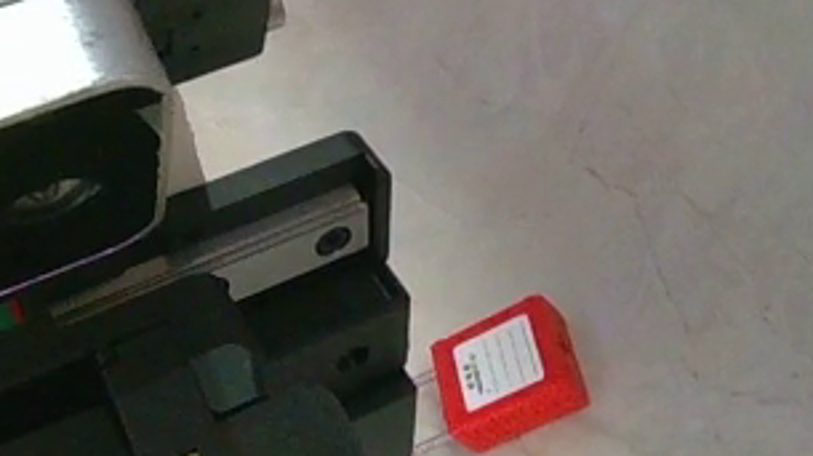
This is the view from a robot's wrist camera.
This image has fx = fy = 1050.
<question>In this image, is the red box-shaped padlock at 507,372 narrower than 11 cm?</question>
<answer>yep</answer>
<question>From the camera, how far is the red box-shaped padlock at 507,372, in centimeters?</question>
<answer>around 35.2 cm</answer>
